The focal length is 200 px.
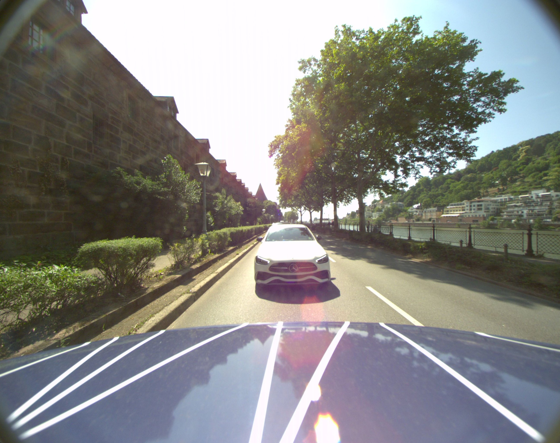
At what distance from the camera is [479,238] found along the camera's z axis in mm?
10023

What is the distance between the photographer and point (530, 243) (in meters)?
8.00

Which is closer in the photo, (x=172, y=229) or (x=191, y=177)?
(x=172, y=229)

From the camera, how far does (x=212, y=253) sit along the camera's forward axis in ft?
24.9

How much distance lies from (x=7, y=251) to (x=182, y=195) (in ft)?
21.0

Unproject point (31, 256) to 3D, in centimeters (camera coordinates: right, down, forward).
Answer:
(-775, 102, 609)

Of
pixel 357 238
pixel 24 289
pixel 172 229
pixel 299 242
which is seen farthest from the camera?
pixel 357 238

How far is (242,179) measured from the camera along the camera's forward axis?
46891 millimetres

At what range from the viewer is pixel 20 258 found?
5.87 m

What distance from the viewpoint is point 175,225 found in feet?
36.6

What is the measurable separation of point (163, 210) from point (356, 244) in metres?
13.0

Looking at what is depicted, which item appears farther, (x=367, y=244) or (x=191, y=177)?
(x=191, y=177)

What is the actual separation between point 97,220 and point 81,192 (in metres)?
1.15

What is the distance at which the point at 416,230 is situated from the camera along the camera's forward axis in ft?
48.4

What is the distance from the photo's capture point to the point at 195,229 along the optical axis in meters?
18.1

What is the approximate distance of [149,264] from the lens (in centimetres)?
365

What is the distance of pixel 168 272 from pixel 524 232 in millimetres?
13547

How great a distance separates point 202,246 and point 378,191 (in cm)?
3132

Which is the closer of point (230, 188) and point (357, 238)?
point (357, 238)

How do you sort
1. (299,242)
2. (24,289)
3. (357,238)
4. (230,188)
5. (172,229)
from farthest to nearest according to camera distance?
1. (230,188)
2. (357,238)
3. (172,229)
4. (299,242)
5. (24,289)

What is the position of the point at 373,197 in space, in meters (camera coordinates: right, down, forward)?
(15.26, -4.31, 32.35)

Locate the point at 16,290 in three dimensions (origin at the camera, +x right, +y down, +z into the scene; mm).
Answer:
(-2670, 670, 1985)

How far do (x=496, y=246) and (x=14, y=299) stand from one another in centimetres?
1471
